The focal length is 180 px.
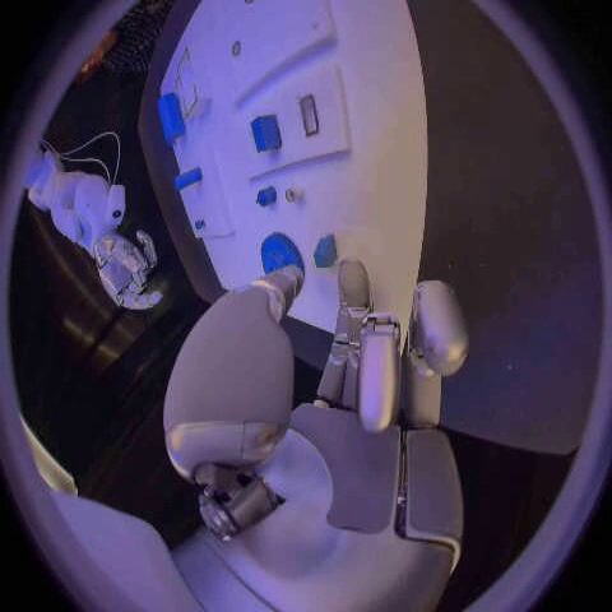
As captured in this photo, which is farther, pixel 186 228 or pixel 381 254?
pixel 186 228

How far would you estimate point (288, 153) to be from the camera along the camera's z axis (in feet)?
0.405

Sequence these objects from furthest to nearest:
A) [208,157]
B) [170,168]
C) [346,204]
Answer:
[170,168], [208,157], [346,204]

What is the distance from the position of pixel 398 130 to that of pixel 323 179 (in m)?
0.066

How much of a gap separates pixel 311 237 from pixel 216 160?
0.157 metres

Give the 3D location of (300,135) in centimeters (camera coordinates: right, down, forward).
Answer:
(-0.7, -10.5, 10.9)

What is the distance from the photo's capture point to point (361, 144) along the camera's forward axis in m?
0.097

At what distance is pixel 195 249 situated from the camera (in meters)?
0.411

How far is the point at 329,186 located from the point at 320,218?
27 mm

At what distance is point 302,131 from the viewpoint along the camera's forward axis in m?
0.107

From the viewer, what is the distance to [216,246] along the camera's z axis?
311 mm

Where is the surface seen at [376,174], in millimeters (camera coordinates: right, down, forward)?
(47, -74, 103)

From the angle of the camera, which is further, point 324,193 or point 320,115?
point 324,193

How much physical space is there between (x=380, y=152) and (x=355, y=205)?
4.0 centimetres

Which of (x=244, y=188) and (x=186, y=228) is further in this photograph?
(x=186, y=228)

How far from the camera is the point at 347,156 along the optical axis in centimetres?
10.7

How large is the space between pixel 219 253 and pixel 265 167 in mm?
219

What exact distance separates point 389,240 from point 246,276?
0.792ft

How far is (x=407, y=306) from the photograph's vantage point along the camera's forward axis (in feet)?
0.467

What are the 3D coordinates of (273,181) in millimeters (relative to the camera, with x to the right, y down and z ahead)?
(-36, -101, 156)

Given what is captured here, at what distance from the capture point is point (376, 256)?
0.456 ft

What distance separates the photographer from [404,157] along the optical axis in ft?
0.284

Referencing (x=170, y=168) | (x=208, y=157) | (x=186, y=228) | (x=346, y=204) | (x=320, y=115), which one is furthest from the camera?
(x=186, y=228)
